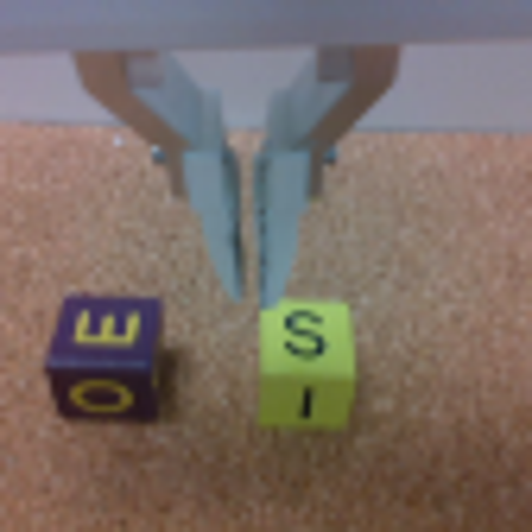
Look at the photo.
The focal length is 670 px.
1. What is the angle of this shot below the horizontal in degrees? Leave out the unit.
46
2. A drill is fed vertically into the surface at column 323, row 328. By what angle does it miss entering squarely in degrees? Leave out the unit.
0
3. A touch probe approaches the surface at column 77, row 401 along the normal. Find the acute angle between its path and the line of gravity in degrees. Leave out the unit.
88
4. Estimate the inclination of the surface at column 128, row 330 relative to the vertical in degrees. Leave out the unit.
89
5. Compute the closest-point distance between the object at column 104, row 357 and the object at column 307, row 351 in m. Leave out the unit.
0.035
